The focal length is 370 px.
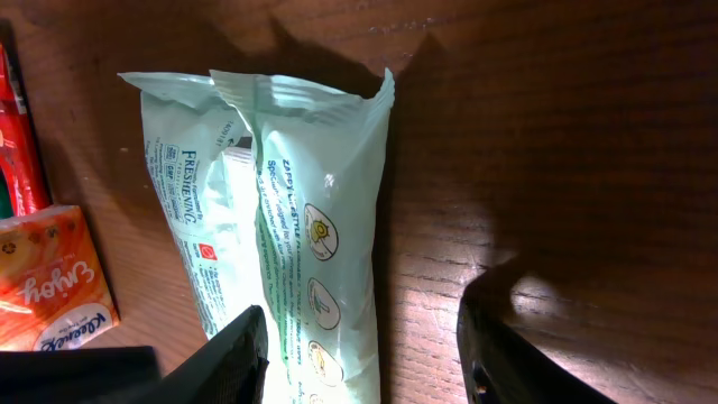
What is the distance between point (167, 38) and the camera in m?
0.119

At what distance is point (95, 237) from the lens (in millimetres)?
192

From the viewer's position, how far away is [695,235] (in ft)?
0.221

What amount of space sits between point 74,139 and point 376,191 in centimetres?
16.7

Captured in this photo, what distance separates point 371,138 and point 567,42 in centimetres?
4.1

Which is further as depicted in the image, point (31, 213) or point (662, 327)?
point (31, 213)

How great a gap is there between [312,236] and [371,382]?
0.048m

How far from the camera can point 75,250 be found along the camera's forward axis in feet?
0.605

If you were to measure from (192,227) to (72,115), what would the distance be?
0.377ft

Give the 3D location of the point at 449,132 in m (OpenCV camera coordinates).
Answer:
(0.022, -0.016, 0.084)

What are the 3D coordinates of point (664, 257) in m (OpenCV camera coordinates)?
(0.061, 0.011, 0.071)

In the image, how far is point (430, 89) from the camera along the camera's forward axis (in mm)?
83

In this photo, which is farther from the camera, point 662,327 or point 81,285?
point 81,285

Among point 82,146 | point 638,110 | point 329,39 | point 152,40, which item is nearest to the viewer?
point 638,110

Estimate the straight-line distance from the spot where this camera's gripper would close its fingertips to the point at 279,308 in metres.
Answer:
0.021

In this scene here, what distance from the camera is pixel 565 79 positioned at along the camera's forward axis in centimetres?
7.0

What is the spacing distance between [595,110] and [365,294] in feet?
0.200

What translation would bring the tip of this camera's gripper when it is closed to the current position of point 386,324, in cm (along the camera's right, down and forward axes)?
(1.0, 0.3, 1.7)

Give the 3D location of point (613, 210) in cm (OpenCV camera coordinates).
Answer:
(5.2, 0.2, 7.3)

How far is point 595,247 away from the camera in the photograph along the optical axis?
0.250ft

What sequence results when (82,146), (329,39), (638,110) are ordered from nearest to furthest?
(638,110)
(329,39)
(82,146)

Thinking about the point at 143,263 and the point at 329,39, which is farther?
the point at 143,263

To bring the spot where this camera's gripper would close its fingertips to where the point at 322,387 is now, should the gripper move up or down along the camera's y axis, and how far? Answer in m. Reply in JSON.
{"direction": "down", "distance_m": 0.017}

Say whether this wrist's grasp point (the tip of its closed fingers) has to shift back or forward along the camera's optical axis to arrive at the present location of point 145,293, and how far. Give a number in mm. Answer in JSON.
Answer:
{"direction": "forward", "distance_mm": 89}

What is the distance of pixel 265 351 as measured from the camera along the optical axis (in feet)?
0.312

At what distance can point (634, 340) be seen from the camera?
0.078 m

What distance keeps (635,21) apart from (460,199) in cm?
4.6
